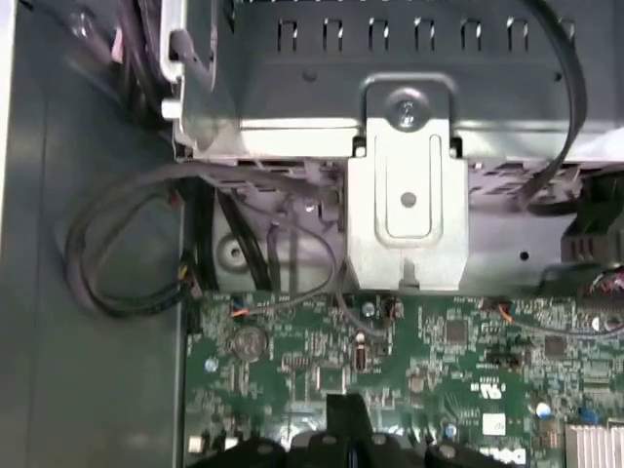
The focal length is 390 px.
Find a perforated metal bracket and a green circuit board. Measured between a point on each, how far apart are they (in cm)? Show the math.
Perforated metal bracket: at (406, 187), depth ≈ 15.3 cm
Green circuit board: at (455, 372), depth ≈ 22.7 cm
Gap in the image plane ≈ 11.1 cm
Depth gap = 22.7 − 15.3 = 7.4 cm
Straight-line distance = √(gap in the image plane² + depth gap²) = √(11.1² + 7.4²) = 13.3 cm
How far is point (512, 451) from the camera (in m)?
0.22
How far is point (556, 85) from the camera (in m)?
0.15
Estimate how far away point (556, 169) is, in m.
0.15
